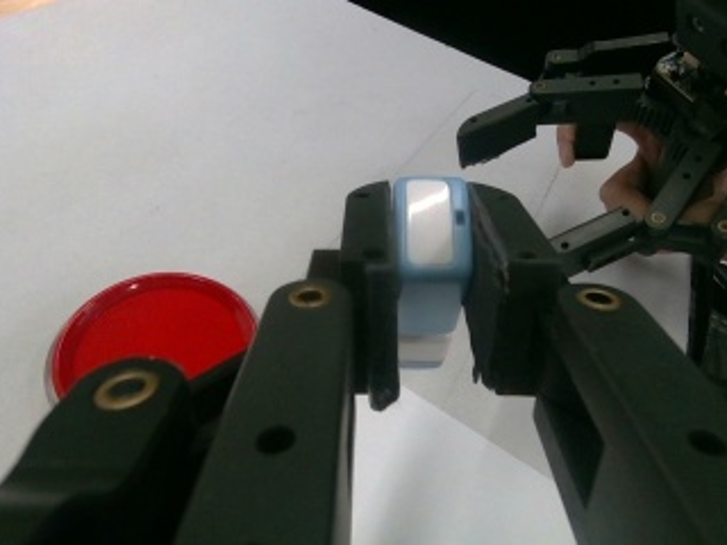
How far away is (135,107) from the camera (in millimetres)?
323

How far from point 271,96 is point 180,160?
9.7 centimetres

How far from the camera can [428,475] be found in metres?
0.197

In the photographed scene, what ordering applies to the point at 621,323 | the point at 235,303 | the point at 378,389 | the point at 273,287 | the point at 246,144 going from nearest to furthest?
the point at 621,323 < the point at 378,389 < the point at 235,303 < the point at 273,287 < the point at 246,144

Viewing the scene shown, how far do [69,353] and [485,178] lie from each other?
262mm

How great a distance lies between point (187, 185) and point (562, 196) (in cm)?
24.7

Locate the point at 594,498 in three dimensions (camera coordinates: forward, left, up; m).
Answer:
(0.064, -0.031, -0.030)

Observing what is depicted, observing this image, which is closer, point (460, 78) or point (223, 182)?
point (223, 182)

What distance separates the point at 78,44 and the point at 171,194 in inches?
6.94

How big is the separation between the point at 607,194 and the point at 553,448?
0.205 meters

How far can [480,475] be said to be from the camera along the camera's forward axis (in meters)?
0.200

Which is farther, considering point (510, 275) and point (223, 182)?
point (223, 182)

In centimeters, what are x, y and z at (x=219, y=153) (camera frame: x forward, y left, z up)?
(30.7, 8.8, 7.3)

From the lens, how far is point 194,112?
331 mm

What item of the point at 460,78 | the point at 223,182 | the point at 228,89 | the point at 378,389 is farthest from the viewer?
the point at 460,78

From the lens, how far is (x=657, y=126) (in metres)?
0.212

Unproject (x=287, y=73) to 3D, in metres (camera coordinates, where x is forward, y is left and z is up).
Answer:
(0.384, 0.059, 0.154)

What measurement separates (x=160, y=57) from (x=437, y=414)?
324 mm

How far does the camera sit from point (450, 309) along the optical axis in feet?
0.359

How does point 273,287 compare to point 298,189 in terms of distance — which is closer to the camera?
point 273,287

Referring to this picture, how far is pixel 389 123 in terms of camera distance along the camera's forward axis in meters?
0.363

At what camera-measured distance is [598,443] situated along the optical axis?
0.072 metres

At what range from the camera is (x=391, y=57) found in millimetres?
431
